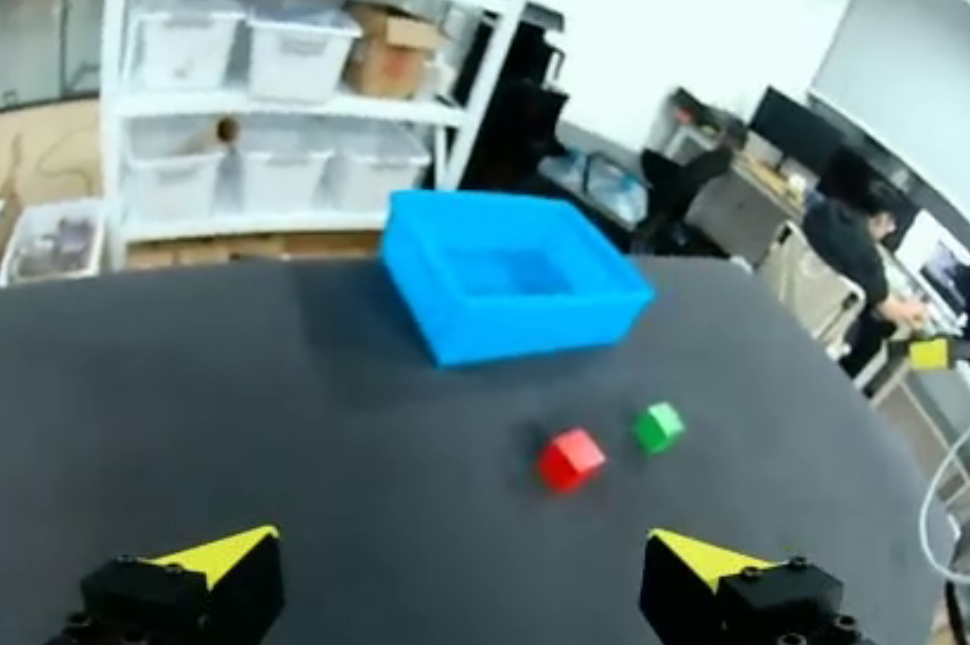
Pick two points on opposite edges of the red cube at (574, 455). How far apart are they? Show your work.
Physical size ≈ 4.5 cm
Opposite edges: (543, 479), (592, 442)
Apparent size = √((592 - 543)² + (479 - 442)²) = 61 px
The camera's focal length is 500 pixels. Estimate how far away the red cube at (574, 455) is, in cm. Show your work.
Depth = focal length · physical size / apparent size = 500 · 4.5 / 61 = 36.9 cm
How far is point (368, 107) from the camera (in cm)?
132.0
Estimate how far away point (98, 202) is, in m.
1.173
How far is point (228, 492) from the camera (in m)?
0.267
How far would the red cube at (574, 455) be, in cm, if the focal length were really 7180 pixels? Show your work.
Depth = focal length · physical size / apparent size = 7180 · 4.5 / 61 = 529.7 cm
